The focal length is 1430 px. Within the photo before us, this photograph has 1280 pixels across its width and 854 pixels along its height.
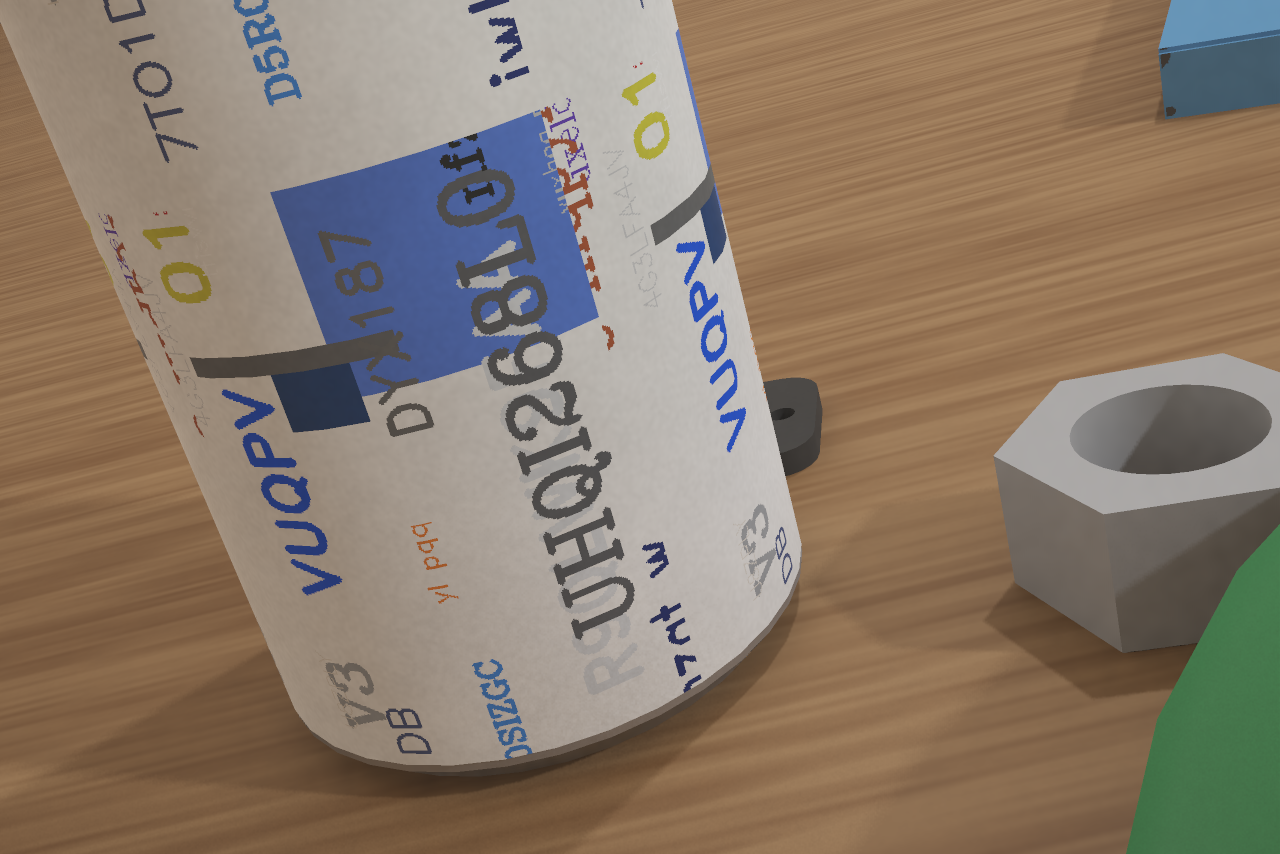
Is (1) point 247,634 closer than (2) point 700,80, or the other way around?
(1) point 247,634

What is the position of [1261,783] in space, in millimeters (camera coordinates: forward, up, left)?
(101, -25, -44)

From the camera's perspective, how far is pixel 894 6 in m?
0.50

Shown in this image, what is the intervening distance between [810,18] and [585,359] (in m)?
0.42

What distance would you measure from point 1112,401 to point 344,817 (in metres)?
0.10

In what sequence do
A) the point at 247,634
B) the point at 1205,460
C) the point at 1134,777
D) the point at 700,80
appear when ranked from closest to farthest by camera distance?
the point at 1134,777 → the point at 1205,460 → the point at 247,634 → the point at 700,80

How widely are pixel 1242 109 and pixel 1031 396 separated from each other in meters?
0.13

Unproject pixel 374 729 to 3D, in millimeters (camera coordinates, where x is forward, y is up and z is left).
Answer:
(154, -33, 29)

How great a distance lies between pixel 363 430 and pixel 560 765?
4.5 cm

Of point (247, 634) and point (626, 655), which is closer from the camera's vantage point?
point (626, 655)

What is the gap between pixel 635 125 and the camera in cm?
13.7

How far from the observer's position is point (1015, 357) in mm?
219

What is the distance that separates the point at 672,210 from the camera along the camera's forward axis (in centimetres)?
14.3

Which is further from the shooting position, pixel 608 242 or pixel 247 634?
pixel 247 634

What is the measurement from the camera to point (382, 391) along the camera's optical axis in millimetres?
133

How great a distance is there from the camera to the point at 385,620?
0.14 m

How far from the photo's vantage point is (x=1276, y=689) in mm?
108

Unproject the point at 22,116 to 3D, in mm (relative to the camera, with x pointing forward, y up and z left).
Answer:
(916, 199, 396)

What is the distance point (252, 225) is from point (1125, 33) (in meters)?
0.32

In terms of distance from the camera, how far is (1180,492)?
0.463 feet

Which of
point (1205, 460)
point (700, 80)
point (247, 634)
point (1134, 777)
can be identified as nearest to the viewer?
point (1134, 777)

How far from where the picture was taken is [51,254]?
484 mm
